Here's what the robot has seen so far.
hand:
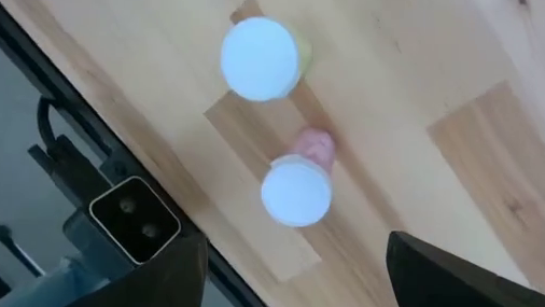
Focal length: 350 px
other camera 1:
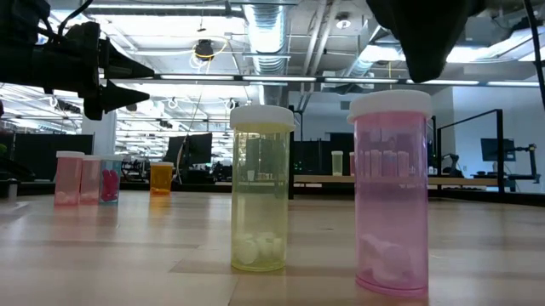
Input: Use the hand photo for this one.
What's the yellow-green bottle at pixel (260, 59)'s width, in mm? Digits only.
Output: 27
